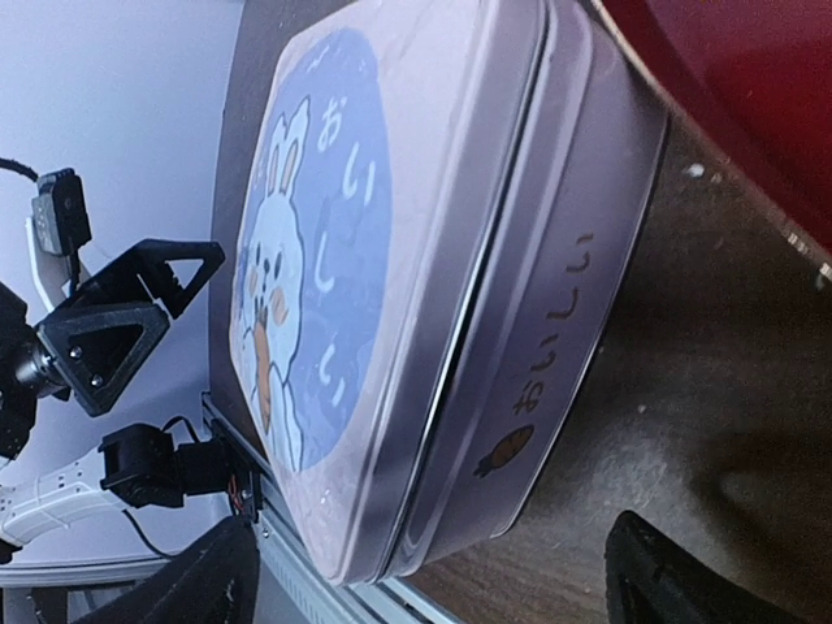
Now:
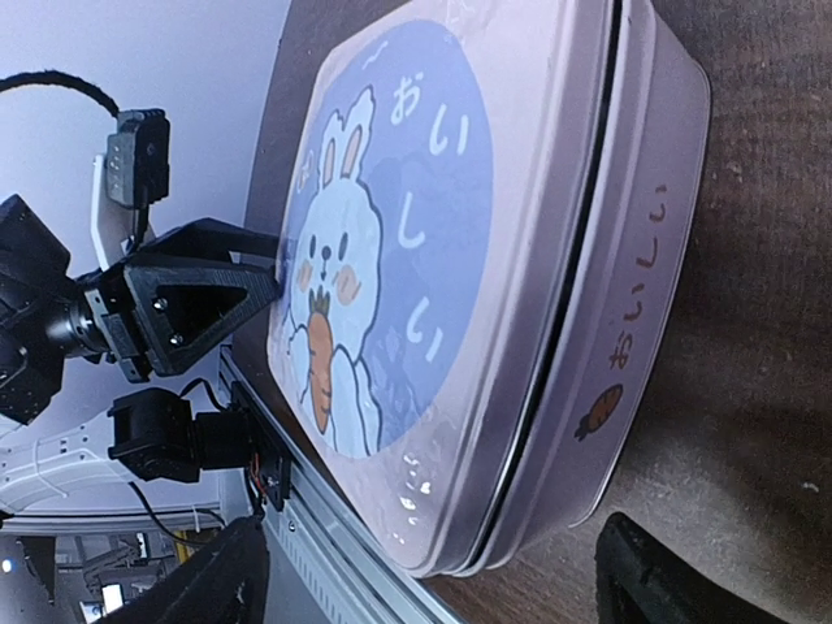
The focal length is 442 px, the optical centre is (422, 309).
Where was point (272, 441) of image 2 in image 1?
[244, 459]
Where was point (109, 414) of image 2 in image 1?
[99, 450]
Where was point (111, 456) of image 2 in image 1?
[103, 487]
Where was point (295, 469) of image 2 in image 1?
[265, 481]
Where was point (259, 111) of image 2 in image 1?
[213, 177]
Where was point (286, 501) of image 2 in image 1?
[260, 511]
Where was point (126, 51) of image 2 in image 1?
[92, 135]
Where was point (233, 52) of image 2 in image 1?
[185, 128]
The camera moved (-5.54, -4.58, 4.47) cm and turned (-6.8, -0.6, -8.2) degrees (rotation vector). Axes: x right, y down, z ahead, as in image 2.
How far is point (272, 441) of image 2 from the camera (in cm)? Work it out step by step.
In image 1: (244, 459)
Lens distortion: too large to triangulate
Depth by eye: about 38.4 cm
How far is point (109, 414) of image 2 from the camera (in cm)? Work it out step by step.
In image 1: (99, 450)
Lens distortion: too large to triangulate
Depth by eye: about 34.8 cm
